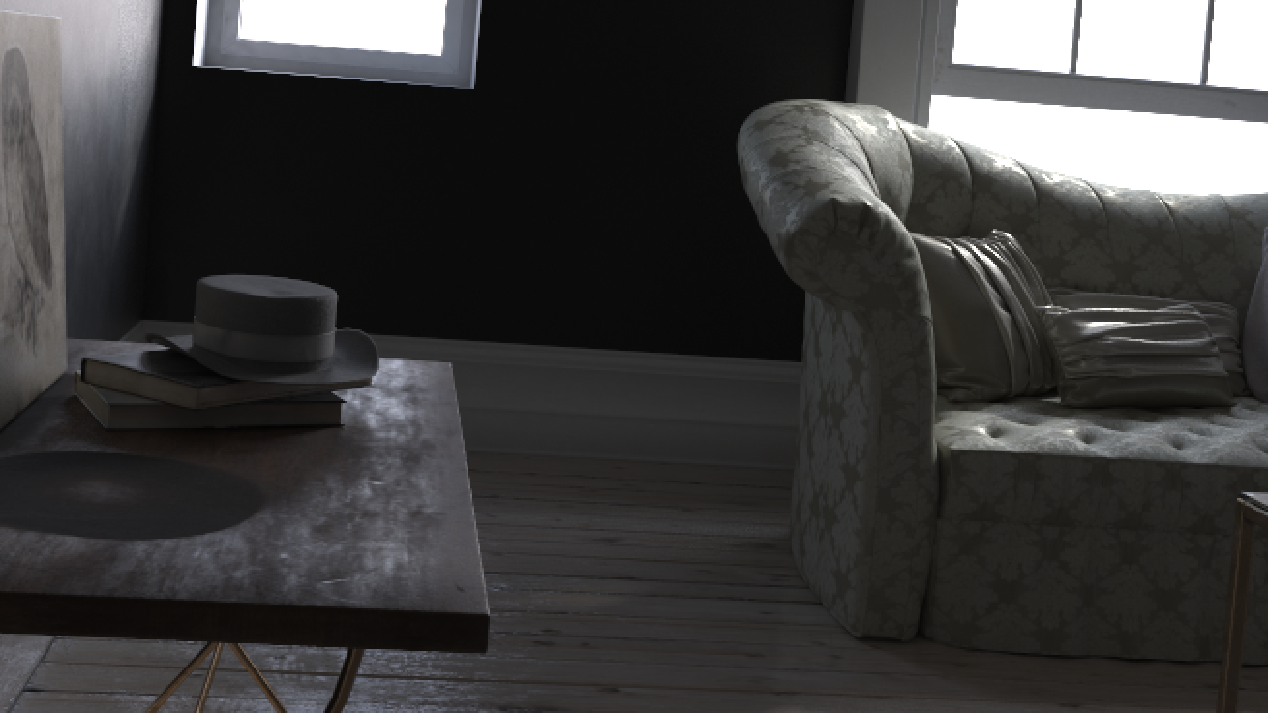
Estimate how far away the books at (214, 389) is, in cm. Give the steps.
Opposite edges: (84, 356), (362, 386)
True span ≈ 32.8 cm
Span in pixels = √((362 − 84)² + (386 − 356)²) = 280 px
Focal length ≈ 1720 px
Distance = focal length × true span / span in pixels = 1720 × 32.8 / 280 = 201.5 cm
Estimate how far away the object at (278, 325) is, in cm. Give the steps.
Opposite edges: (150, 338), (377, 362)
True span ≈ 27.0 cm
Span in pixels = √((377 − 150)² + (362 − 338)²) = 228 px
Distance = focal length × true span / span in pixels = 1720 × 27.0 / 228 = 203.7 cm
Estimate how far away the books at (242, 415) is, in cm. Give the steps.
Opposite edges: (81, 402), (342, 418)
True span ≈ 30.5 cm
Span in pixels = √((342 − 81)² + (418 − 402)²) = 261 px
Distance = focal length × true span / span in pixels = 1720 × 30.5 / 261 = 201.0 cm
